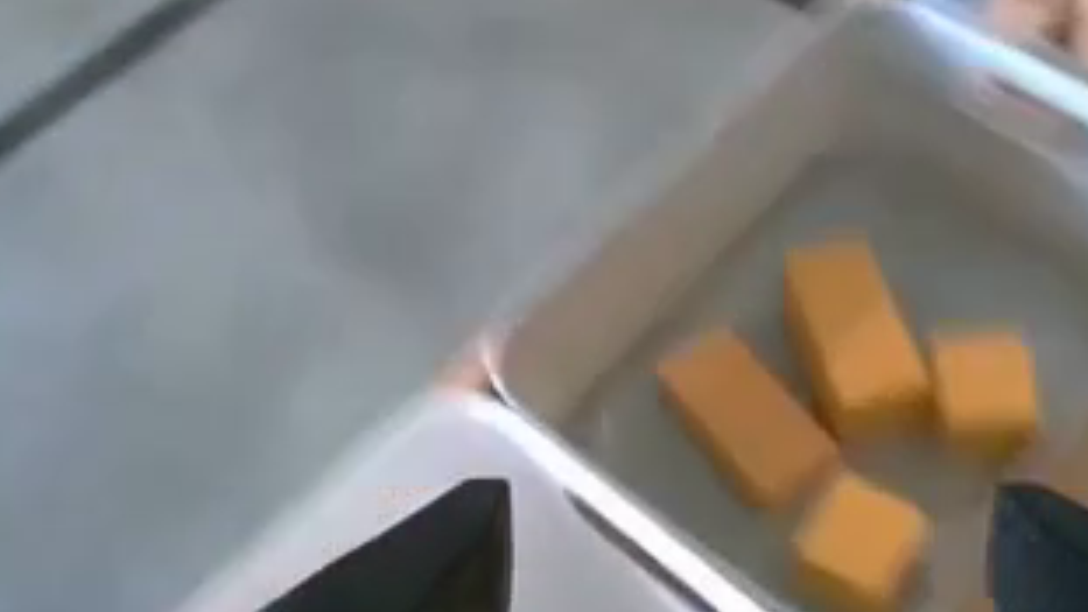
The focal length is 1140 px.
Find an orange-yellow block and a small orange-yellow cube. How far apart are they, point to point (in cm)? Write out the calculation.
Orange-yellow block: pixel (753, 431), depth ≈ 36.1 cm
Small orange-yellow cube: pixel (981, 354), depth ≈ 35.9 cm
Gap in the image plane ≈ 7.6 cm
Depth gap = 36.1 - 35.9 = 0.2 cm
Total distance = sqrt(gap in the image plane^2 + depth gap^2) = sqrt(7.6^2 + 0.2^2) = 7.6 cm
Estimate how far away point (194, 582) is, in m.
1.241
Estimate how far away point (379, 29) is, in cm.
169.8
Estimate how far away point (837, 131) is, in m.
0.414
